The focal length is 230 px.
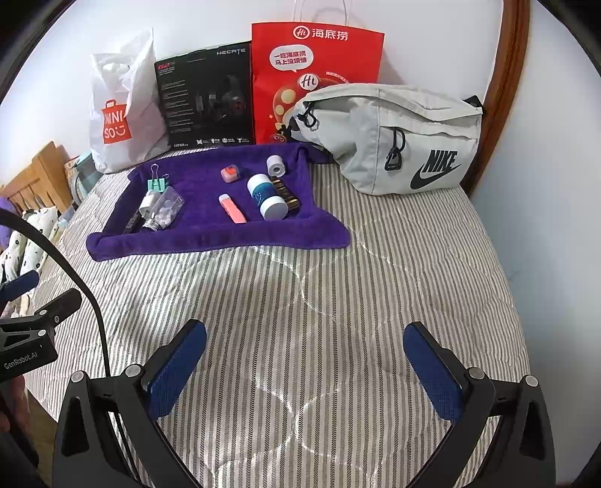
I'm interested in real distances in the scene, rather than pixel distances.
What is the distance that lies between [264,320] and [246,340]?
0.029 metres

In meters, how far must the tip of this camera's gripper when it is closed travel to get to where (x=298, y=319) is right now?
0.117

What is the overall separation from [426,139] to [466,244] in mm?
186

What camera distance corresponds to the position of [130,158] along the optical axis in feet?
1.266

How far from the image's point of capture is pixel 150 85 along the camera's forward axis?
295 mm

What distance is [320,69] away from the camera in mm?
302

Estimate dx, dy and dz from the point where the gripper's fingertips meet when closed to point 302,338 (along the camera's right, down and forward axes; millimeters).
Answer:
(-4, 49, 100)

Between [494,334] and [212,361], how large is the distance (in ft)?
1.186

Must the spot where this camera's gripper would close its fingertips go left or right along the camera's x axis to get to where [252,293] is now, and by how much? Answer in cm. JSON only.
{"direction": "left", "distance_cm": 6.2}

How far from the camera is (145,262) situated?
27.1 centimetres

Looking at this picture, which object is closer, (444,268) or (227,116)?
(444,268)

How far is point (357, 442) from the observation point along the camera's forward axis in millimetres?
164

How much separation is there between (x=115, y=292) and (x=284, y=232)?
25.4 centimetres

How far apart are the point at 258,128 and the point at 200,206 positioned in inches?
8.20

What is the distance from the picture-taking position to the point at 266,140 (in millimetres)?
425

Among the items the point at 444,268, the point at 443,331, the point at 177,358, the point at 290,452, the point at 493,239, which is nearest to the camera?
the point at 177,358

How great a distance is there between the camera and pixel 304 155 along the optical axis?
14.58 inches

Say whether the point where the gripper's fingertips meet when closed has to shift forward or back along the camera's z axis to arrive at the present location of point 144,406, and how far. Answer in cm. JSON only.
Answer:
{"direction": "back", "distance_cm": 8.3}

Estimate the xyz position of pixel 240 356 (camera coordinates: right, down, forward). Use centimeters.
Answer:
(-6.6, 10.2, 21.2)

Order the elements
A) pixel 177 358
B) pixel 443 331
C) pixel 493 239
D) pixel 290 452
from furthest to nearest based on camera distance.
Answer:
pixel 493 239 → pixel 443 331 → pixel 290 452 → pixel 177 358

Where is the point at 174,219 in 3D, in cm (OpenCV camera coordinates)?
(-20.3, -5.6, 31.4)

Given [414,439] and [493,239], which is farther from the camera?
[493,239]

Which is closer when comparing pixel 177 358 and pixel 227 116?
pixel 177 358

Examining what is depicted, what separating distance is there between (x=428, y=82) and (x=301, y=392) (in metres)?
0.635

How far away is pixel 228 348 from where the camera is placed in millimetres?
216

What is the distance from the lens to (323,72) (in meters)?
0.306

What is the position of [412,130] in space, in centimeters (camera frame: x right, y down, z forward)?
(16.3, -19.0, 28.7)
